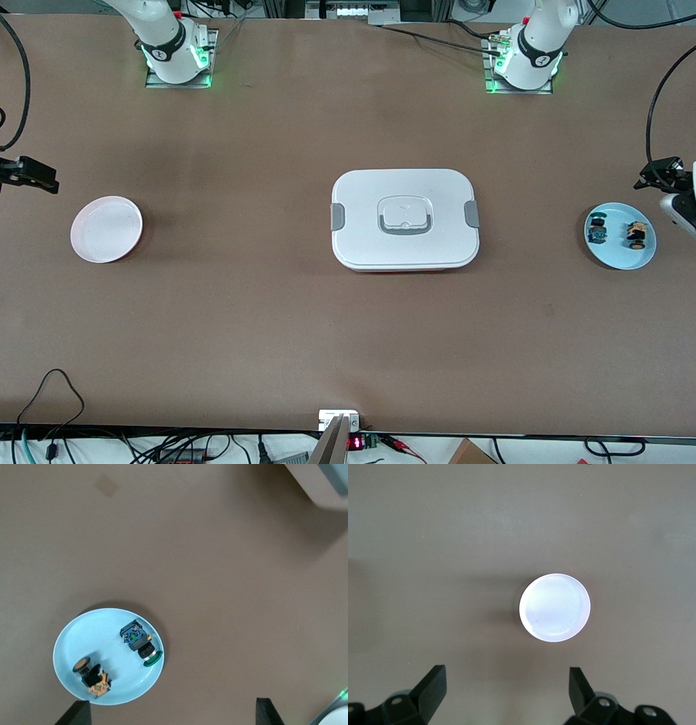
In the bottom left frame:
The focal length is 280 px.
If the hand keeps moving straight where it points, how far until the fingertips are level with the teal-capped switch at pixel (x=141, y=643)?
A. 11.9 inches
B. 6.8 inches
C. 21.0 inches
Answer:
A.
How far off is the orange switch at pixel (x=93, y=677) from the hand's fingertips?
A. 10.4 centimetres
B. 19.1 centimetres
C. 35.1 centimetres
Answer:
C.
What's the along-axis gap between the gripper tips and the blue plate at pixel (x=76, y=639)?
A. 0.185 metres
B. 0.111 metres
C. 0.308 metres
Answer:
C.
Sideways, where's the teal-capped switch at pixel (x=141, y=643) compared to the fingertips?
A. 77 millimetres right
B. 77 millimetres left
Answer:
B.
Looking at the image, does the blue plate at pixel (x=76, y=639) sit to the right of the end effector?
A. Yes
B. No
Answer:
B.
